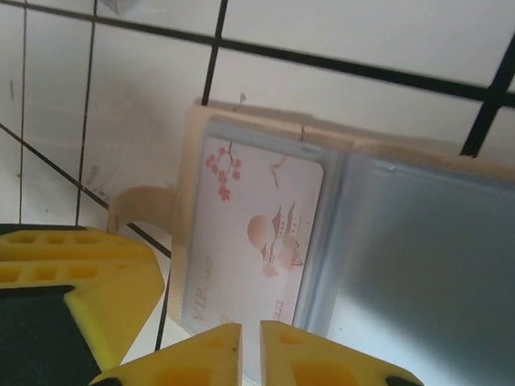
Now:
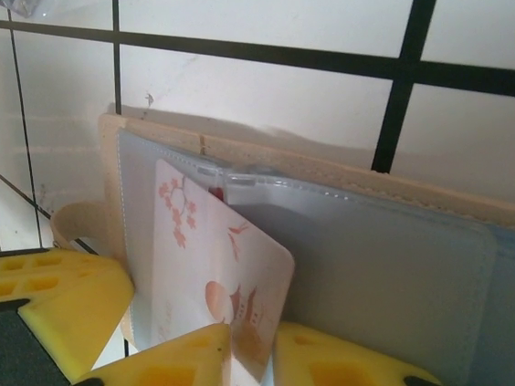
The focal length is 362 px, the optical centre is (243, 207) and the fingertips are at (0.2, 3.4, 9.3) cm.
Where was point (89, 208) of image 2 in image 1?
[156, 193]
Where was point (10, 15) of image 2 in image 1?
[96, 10]
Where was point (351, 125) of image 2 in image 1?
[442, 128]
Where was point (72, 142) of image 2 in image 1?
[142, 129]
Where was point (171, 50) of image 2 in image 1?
[274, 59]
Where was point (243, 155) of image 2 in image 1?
[342, 143]
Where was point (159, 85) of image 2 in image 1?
[255, 86]
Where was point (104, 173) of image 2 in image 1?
[181, 160]
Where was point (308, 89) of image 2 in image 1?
[403, 101]
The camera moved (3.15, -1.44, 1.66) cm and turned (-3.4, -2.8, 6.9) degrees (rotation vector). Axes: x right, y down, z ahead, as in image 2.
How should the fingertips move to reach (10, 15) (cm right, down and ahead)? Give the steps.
In image 1: (96, 10)
Lens distortion: small
Corrected for the turn = (96, 10) rotated by (3.4, 2.8, -6.9) degrees = (88, 4)
Disparity in x = 88 - 10 = 78 px
Pixels from centre = 88 - 243 = -155 px
Depth = (focal length * move right - pixels from centre * move ahead) / disparity = (362 * 3.15 - (-155) * 1.66) / 78 = (1140.3 - (-257.3)) / 78 = 1397.6 / 78 = 17.9 cm
Right of the camera: about -11.7 cm
Down from the camera: about -9.6 cm
From the fingertips = (right, down, depth) - fingertips = (-11.7, -9.6, 17.9) - (0.2, 3.4, 9.3) = (-11.9, -13.0, 8.6) cm
Would the fingertips close on that exact spot? no
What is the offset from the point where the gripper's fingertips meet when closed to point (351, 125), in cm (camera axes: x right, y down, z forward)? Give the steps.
In image 1: (442, 128)
Lens distortion: small
Corrected for the turn = (442, 128) rotated by (3.4, 2.8, -6.9) degrees = (456, 77)
Disparity in x = 456 - 351 = 105 px
Pixels from centre = 456 - 243 = 213 px
Depth = (focal length * move right - pixels from centre * move ahead) / disparity = (362 * 3.15 - 213 * 1.66) / 105 = (1140.3 - 353.58) / 105 = 786.72 / 105 = 7.5 cm
Right of the camera = (x - centre x) * depth / focal length = (351 - 243) * 7.5 / 362 = 2.2 cm
Down from the camera = (y - centre y) * depth / focal length = (125 - 207) * 7.5 / 362 = -1.7 cm
From the fingertips = (right, down, depth) - fingertips = (2.2, -1.7, 7.5) - (0.2, 3.4, 9.3) = (2.0, -5.1, -1.8) cm
Would the fingertips close on that exact spot? no
